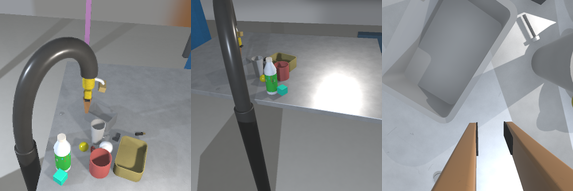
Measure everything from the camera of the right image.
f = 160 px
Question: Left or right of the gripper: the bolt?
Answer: right

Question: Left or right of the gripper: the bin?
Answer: left

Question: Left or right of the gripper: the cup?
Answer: right

